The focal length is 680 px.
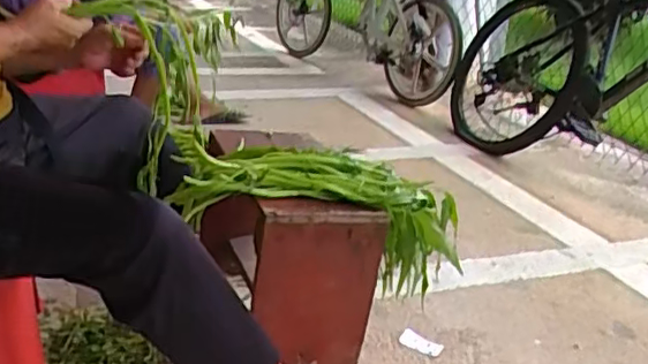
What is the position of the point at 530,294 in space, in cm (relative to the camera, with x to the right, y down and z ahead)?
(42.8, 23.3, 141.6)

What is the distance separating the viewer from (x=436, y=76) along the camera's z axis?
2298 millimetres

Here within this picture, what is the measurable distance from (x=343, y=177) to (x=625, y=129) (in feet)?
4.054

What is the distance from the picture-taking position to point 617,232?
66.54 inches

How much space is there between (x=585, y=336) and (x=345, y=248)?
56.3cm

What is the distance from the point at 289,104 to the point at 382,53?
14.97 inches

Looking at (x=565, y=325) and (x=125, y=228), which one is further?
(x=565, y=325)

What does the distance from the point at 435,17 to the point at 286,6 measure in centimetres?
53.6

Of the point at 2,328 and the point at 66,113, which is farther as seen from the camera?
the point at 66,113

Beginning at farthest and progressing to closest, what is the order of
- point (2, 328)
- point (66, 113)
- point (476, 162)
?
point (476, 162), point (66, 113), point (2, 328)

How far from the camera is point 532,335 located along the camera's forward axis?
4.205ft

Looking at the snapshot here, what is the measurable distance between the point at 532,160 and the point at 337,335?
119.5 cm

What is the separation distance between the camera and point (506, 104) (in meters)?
2.061

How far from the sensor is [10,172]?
0.826 metres

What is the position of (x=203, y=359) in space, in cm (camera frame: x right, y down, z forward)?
(-16.2, 24.0, 92.3)

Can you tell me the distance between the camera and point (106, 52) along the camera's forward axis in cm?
96.9

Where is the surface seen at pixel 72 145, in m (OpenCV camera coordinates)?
(-0.384, -0.055, 1.043)

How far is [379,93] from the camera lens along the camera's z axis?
225.5 centimetres

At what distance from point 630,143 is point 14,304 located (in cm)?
170.5

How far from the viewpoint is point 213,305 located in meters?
0.900

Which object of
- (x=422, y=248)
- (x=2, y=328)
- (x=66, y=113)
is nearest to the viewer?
(x=2, y=328)

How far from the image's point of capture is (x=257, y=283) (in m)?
1.046
